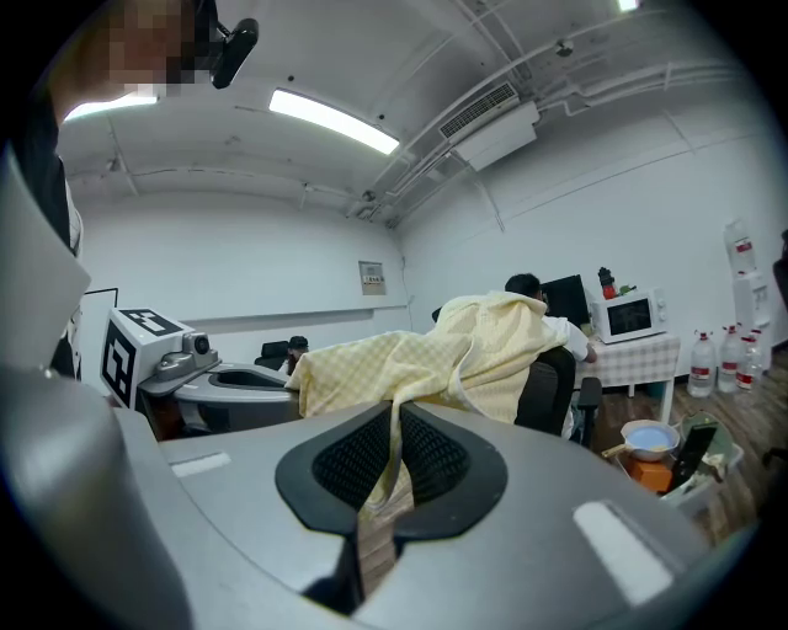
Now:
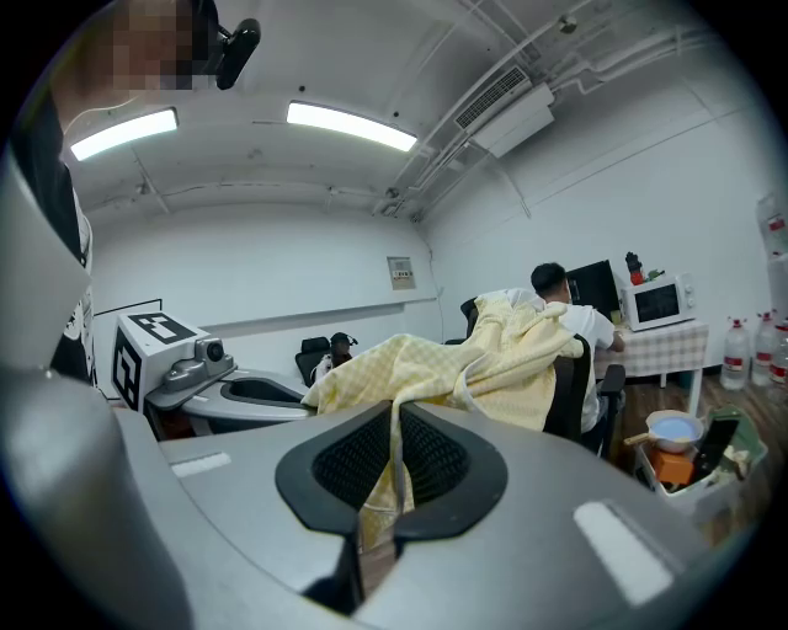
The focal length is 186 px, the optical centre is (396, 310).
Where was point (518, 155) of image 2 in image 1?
[498, 170]
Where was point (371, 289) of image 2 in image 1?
[340, 293]
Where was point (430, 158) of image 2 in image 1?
[410, 164]
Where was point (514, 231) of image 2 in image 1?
[487, 244]
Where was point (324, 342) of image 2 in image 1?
[286, 346]
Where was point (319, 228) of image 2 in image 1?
[290, 225]
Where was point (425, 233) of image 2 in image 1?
[399, 239]
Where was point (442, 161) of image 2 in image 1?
[422, 169]
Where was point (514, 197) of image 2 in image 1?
[489, 210]
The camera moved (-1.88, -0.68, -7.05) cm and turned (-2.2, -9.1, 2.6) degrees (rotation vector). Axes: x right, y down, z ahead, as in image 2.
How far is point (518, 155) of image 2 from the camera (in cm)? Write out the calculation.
Match in image 1: (498, 170)
Lens distortion: too large to triangulate
Estimated depth ≈ 169.2 cm
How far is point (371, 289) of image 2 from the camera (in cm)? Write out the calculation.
Match in image 1: (340, 293)
Lens distortion: small
Corrected for the turn = (340, 293) rotated by (2.2, 9.1, -2.6) degrees = (370, 288)
Shift in x = 370 − 371 = -1 px, too small to triangulate
Estimated depth ≈ 269.6 cm
